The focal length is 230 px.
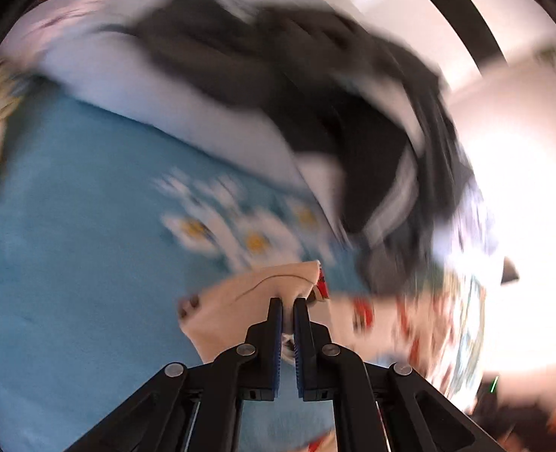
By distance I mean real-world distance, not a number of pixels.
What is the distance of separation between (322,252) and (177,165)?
28.3 centimetres

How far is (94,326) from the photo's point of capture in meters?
0.20

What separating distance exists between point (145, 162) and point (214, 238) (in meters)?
0.15

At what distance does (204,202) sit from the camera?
322 mm

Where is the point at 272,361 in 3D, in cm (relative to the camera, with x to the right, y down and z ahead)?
(-0.2, 4.7, 7.1)

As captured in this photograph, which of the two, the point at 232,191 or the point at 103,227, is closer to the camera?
the point at 103,227

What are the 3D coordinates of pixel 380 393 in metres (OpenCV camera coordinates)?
(0.033, 0.054, 0.055)

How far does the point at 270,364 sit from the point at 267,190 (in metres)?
0.33

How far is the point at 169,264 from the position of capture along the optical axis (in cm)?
27.7

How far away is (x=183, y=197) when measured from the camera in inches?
12.19

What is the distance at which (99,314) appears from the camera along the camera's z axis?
0.21 m

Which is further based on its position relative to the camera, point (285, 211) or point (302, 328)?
point (285, 211)

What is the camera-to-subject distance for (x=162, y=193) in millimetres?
296

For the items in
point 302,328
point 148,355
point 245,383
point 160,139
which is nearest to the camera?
point 245,383

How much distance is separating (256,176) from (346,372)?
33.5cm

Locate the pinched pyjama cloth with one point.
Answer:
(243, 298)

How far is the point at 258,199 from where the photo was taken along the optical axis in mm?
367

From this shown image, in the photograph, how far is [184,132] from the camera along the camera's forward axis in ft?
0.99
